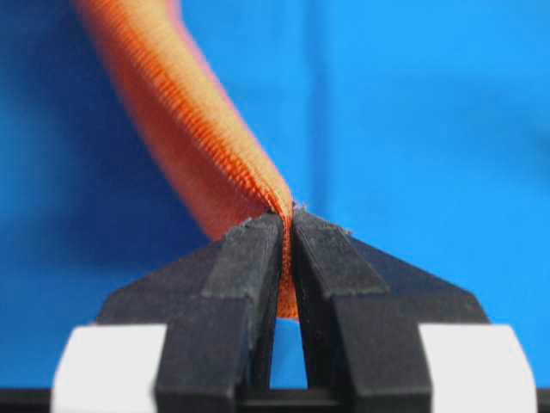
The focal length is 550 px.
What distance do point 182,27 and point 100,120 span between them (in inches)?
2.92

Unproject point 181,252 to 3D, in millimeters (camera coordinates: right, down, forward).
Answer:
(-44, 26, 290)

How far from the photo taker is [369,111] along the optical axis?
12.85 inches

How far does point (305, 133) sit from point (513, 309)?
0.505ft

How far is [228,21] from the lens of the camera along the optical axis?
32.7cm

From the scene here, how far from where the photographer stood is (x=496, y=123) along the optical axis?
0.336m

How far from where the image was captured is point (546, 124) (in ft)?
1.117

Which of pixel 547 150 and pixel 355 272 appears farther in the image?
pixel 547 150

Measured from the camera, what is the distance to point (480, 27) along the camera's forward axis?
351mm

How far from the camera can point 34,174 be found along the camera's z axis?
0.293m

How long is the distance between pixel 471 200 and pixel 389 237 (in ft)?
0.185

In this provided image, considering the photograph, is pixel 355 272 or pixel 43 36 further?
pixel 43 36

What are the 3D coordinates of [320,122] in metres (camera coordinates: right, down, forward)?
(0.033, -0.047, 0.320)

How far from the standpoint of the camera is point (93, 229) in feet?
0.950

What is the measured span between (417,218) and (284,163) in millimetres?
82

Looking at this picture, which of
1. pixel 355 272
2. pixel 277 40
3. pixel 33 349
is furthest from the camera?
pixel 277 40

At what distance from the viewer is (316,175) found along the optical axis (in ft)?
1.024

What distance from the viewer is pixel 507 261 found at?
31.4cm

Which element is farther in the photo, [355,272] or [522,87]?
[522,87]

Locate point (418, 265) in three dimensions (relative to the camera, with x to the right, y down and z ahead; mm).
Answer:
(86, 35, 307)

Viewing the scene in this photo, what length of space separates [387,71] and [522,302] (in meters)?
0.156

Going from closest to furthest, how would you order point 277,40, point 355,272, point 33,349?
1. point 355,272
2. point 33,349
3. point 277,40

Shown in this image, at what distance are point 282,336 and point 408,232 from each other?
3.67 inches
